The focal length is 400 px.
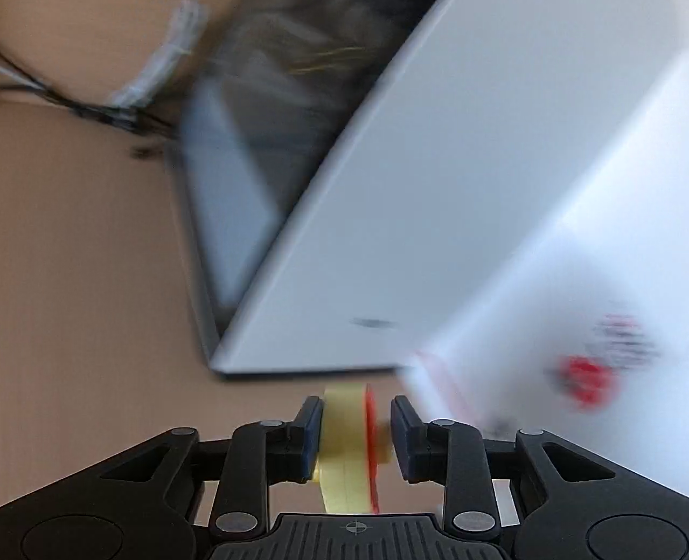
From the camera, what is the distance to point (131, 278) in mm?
273

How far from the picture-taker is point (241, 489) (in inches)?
2.67

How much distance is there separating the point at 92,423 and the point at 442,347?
0.968ft

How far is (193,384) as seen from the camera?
0.243 m

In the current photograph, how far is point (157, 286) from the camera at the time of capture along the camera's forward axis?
0.934ft

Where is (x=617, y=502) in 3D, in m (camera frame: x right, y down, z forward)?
(0.052, 0.041, 0.055)

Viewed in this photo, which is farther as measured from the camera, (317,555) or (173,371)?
(173,371)

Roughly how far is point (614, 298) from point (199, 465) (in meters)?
0.305

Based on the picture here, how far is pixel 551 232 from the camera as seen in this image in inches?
12.00

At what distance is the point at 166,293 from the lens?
284mm

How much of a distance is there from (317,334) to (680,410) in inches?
10.44

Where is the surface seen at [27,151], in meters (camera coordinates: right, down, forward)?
(-0.305, -0.132, 0.287)

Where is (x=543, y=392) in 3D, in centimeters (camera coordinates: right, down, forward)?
(16.3, 9.0, 29.3)

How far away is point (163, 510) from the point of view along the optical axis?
0.059 meters

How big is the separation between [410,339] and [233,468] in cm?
26.8

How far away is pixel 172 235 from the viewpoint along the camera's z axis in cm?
33.6

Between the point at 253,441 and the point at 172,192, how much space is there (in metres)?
0.357

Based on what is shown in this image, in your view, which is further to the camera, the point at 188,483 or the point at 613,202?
the point at 613,202

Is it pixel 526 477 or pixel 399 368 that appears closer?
pixel 526 477

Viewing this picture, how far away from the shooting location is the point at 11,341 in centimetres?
17.7

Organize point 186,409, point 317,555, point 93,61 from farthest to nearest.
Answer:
1. point 93,61
2. point 186,409
3. point 317,555

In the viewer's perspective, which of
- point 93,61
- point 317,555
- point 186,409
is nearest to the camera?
point 317,555

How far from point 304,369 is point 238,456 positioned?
0.693 feet
